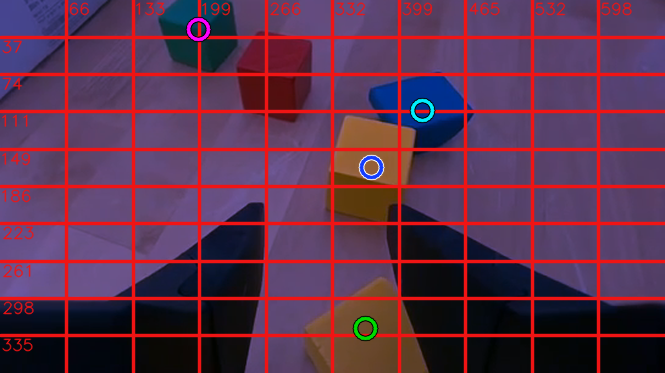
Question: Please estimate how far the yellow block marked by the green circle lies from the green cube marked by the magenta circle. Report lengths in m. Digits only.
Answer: 0.164

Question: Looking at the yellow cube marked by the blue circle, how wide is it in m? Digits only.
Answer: 0.030

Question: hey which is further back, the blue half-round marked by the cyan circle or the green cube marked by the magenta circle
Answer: green cube

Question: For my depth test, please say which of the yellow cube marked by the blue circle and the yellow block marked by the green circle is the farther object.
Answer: yellow cube

